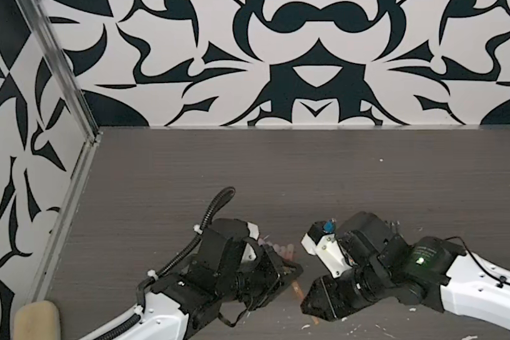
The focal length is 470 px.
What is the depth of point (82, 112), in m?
1.199
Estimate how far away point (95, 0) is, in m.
1.006
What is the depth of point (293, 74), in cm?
115.0
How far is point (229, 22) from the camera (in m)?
1.045
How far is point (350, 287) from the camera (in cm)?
67.4
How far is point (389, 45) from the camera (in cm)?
109.8
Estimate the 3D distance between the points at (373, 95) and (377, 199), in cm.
28.6
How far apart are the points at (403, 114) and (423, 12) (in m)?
0.292
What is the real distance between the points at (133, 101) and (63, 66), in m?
0.179
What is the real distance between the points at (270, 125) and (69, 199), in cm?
53.2
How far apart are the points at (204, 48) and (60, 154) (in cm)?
42.4
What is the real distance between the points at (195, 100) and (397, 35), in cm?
52.4
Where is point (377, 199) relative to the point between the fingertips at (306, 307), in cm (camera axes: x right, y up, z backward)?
17.2, 16.3, -32.3
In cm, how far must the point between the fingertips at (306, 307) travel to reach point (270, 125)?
59.7
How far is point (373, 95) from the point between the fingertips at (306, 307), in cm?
63.7
